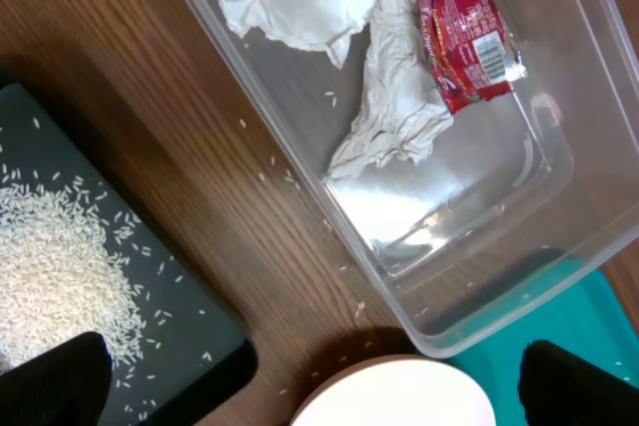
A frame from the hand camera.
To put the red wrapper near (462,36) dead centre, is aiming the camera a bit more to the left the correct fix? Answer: No
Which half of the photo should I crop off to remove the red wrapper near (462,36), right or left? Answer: Right
